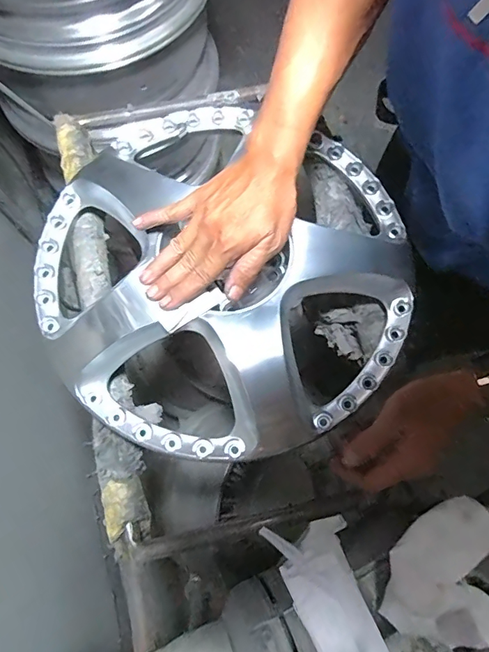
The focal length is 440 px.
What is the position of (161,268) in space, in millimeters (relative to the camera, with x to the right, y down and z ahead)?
(-83, -57, 434)

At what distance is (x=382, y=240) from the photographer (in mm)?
495

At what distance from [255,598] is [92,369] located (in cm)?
25.9

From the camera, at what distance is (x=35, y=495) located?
85.1 centimetres

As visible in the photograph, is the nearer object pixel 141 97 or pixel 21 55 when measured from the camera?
pixel 21 55

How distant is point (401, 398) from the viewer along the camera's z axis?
40.8 cm

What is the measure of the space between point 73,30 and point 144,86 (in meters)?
0.146

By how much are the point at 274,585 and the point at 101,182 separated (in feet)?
1.452

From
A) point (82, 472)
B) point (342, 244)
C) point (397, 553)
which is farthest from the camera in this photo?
point (82, 472)

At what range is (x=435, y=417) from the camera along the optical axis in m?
0.387

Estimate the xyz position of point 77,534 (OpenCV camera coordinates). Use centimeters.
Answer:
(-34.2, 42.8, 89.4)

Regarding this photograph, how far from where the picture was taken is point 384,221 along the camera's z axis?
51.3 cm

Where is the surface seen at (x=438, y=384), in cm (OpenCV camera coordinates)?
(17.8, 5.3, 40.0)

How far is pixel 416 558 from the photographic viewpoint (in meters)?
0.386

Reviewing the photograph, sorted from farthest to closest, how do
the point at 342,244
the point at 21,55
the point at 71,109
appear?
the point at 71,109 → the point at 21,55 → the point at 342,244

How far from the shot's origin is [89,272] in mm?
508

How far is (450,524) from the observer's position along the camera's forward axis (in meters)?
0.399

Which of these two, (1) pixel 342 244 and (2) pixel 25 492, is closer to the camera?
(1) pixel 342 244

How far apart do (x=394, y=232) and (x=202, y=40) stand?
58.8 centimetres

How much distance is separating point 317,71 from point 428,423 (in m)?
0.318

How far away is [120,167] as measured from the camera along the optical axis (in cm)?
50.4

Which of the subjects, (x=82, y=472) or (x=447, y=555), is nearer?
(x=447, y=555)

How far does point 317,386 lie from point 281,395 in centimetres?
30.4
